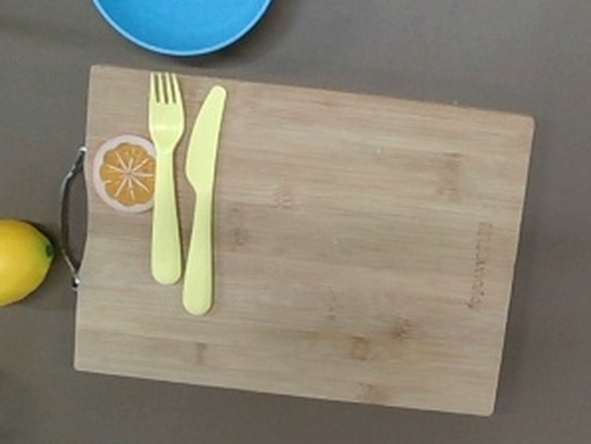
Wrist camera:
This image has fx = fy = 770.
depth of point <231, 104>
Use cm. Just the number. 57.3
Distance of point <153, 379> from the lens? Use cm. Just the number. 62.7
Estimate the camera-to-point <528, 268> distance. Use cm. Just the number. 58.2
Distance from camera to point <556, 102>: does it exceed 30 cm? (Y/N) Y
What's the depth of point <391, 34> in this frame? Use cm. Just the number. 56.0
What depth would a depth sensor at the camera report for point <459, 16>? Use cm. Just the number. 55.1
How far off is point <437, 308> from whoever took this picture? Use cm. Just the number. 58.4
